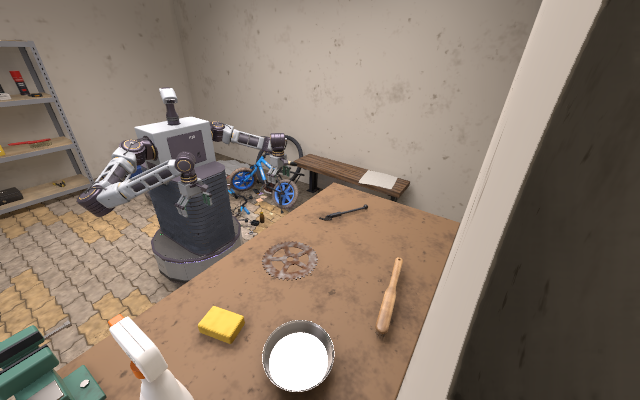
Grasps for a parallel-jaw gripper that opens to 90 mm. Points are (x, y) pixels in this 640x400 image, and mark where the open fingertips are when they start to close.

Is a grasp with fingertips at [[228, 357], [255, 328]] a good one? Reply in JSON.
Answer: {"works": false, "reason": "misses"}

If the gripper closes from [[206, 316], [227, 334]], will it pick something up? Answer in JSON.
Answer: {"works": false, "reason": "finger_hits_object"}

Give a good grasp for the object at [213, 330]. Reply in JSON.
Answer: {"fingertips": [[222, 349], [248, 317]]}

